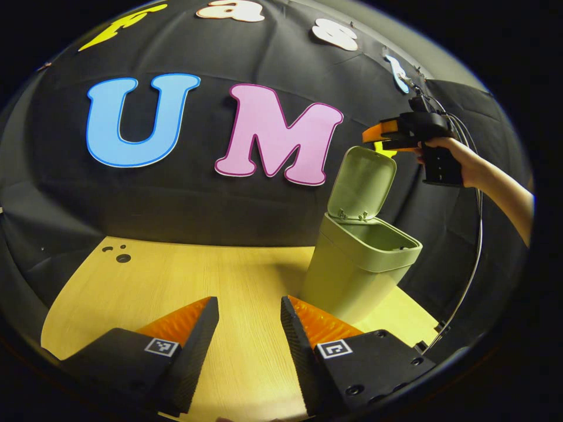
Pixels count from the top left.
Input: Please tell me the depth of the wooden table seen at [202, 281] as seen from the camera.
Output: ~0.465 m.
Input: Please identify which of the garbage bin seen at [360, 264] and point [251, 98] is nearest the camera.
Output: The garbage bin seen at [360, 264].
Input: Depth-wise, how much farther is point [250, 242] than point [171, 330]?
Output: ~0.585 m.
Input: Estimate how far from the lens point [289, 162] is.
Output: ~0.540 m.
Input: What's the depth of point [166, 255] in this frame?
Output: ~0.523 m.
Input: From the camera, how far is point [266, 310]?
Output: ~0.419 m.
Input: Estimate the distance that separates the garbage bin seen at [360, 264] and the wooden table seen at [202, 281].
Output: ~0.417 m.
